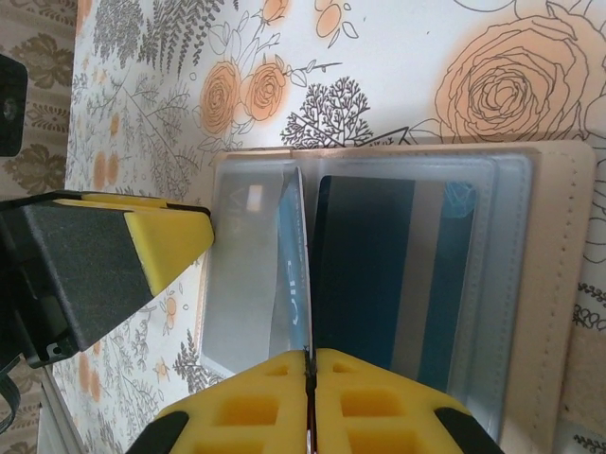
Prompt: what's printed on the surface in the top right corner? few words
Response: a large orange rose

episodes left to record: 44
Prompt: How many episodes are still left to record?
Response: There are 44 episodes left to record.

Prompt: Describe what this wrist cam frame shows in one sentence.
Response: Yellow gripper fingers pinch a thin card over an open beige card holder with clear plastic sleeves, on a surface with a floral print.

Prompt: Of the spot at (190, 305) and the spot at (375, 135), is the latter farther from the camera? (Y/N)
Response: N

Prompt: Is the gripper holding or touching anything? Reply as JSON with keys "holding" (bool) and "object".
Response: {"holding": true, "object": "thin card"}

